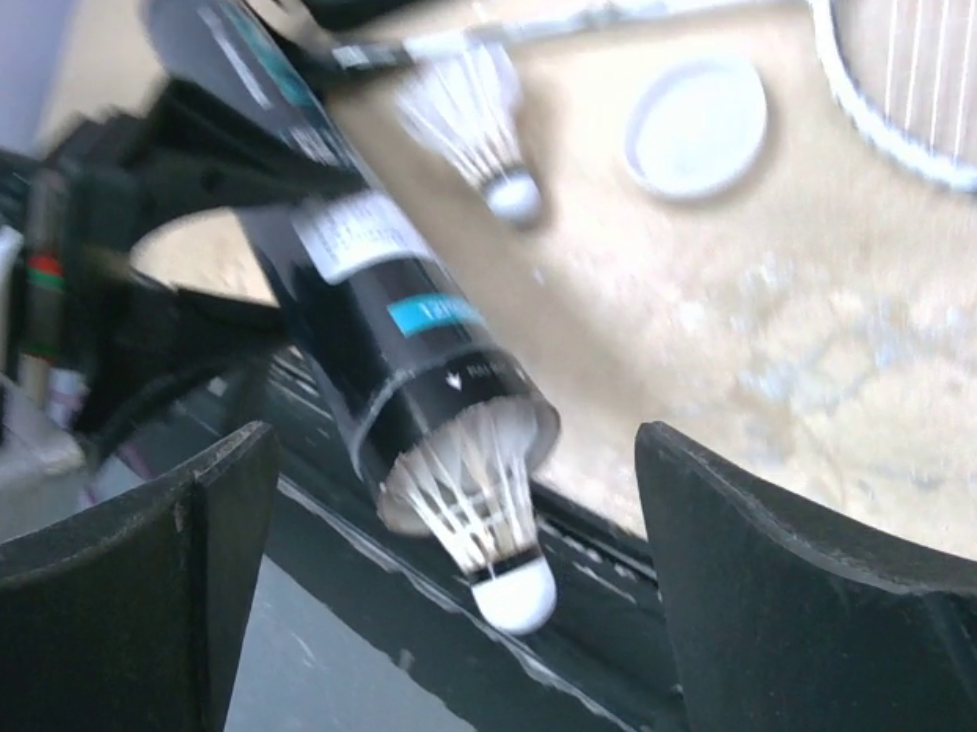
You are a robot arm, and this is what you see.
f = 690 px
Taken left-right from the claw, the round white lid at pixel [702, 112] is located 11.2 cm right.
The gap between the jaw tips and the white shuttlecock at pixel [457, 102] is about 24.1 cm.
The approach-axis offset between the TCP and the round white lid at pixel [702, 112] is 20.5 cm.
